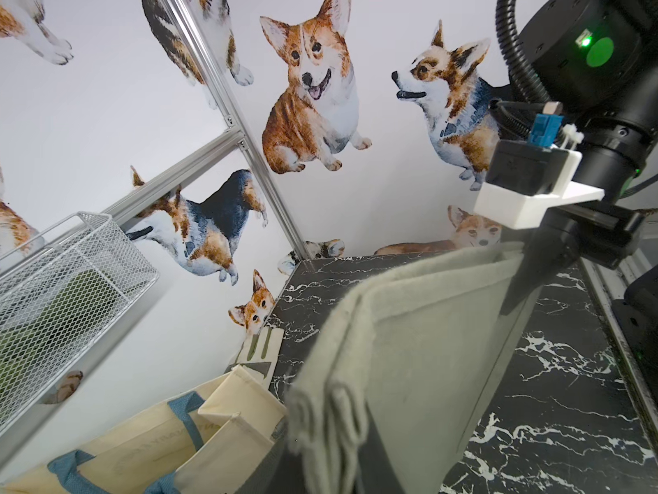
### How far back from the lens is the surface at (94, 138)? Report lengths in inches.
19.2 inches

### Depth-wise, the surface at (103, 311) or the surface at (237, 302): which comes first?
the surface at (103, 311)

### What is the direct line distance between the surface at (47, 125) and the surface at (237, 302)? Report lengths in inches.
18.7 inches

### From this vantage point, how far off is the surface at (177, 111)? Report lengths in inches.
24.5 inches

